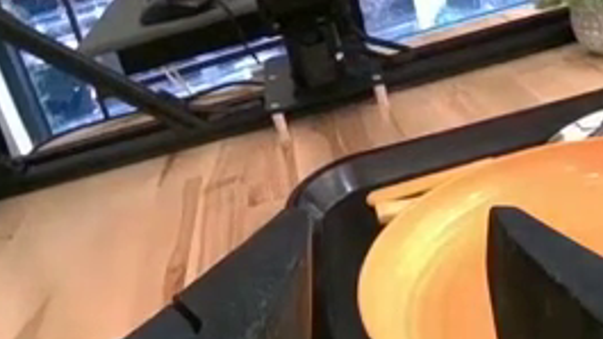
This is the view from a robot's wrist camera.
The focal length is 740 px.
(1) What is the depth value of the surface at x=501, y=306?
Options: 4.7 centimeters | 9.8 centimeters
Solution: 9.8 centimeters
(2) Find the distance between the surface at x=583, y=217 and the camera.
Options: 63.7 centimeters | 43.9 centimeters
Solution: 43.9 centimeters
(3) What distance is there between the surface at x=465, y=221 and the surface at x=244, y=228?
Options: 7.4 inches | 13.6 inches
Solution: 7.4 inches
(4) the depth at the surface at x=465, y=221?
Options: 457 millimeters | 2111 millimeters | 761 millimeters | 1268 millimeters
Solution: 457 millimeters
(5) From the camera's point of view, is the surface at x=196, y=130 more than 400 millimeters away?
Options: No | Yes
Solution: Yes
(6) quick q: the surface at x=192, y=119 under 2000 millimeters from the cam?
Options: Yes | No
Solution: Yes
